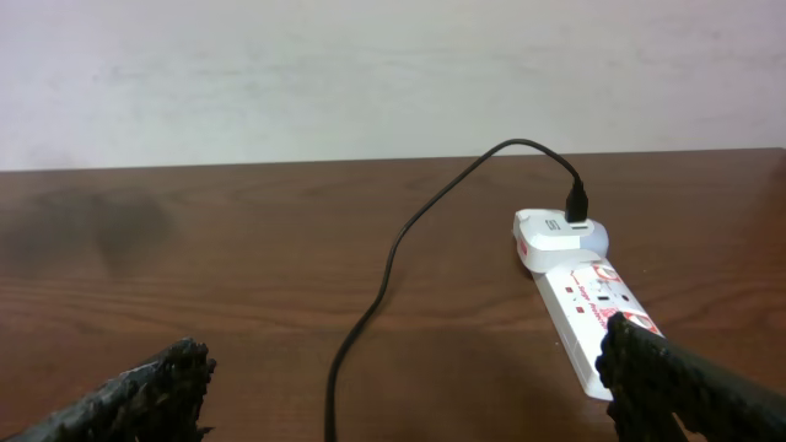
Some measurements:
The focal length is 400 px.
sideways move needed to align with the white adapter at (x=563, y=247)?
A: right: 140 millimeters
B: left: 140 millimeters
Answer:
A
Along the tool's pointing axis, how far past the tip is the white adapter?
A: 108 millimeters
B: 214 millimeters
Answer:
B
